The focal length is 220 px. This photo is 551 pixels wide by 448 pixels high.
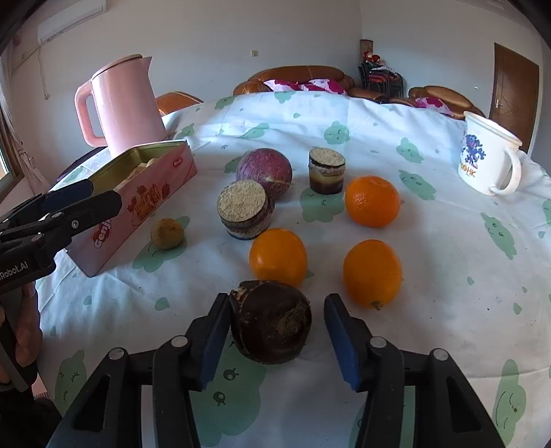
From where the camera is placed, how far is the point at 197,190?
244 millimetres

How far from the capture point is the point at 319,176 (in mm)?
204

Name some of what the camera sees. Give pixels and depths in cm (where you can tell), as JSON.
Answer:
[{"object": "white mug", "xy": [488, 158]}, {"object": "small yellow-brown fruit", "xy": [167, 233], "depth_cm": 16.4}, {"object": "purple round fruit", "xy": [264, 172], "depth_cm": 18.3}, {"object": "dark brown wrinkled fruit", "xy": [270, 330], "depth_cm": 9.1}, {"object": "tablecloth", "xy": [437, 252], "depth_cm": 14.2}]

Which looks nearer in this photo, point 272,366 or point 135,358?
point 135,358

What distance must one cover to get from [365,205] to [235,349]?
134 millimetres

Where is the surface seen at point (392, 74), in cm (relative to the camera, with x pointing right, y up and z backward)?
(199.2, 264.4, -282.7)

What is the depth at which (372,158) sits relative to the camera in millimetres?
270

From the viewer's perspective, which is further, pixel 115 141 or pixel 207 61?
pixel 207 61

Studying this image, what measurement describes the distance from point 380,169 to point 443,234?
0.12 m

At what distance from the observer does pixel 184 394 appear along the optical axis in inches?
1.85

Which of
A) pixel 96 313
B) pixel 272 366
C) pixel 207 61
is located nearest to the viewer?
pixel 272 366

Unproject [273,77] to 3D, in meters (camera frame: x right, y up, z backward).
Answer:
(-0.031, 1.816, -2.338)

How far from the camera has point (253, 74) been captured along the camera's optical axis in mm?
2428

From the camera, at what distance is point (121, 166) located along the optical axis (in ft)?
0.98

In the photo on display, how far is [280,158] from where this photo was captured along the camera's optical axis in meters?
0.19

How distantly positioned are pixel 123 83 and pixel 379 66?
4.21 m

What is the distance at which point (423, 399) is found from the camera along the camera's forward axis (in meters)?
0.04

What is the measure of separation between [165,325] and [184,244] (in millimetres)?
73
